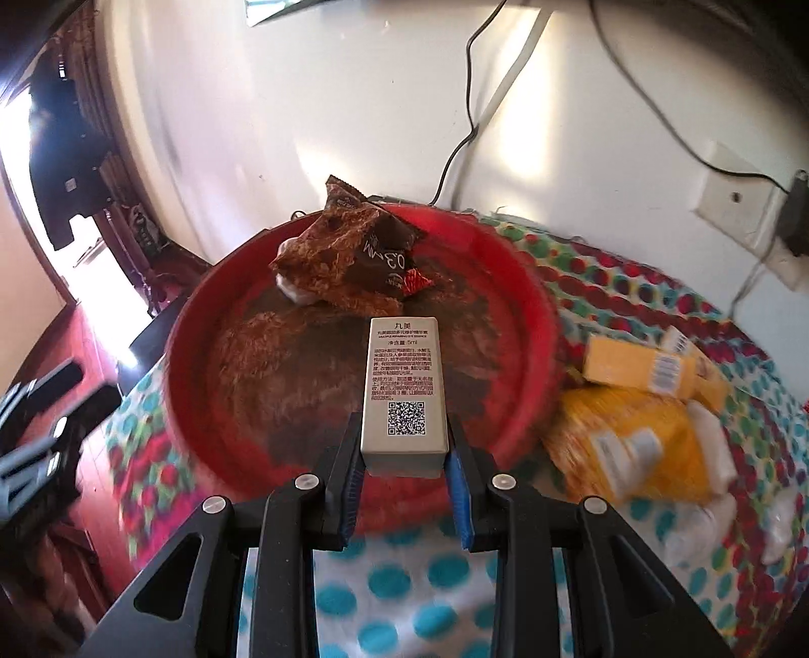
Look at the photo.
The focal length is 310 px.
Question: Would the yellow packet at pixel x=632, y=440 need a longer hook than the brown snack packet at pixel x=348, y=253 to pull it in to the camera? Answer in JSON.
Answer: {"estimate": "no"}

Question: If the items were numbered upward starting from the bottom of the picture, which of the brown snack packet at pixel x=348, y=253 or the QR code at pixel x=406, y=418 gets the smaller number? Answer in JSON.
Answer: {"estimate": "the QR code"}

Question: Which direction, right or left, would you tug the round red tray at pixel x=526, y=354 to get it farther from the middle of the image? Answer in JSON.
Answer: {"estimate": "right"}

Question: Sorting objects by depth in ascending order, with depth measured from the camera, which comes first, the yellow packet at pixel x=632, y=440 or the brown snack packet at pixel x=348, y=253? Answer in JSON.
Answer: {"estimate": "the yellow packet"}

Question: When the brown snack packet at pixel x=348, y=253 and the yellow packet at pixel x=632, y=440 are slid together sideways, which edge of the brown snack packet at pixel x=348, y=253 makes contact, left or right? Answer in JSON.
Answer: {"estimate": "right"}

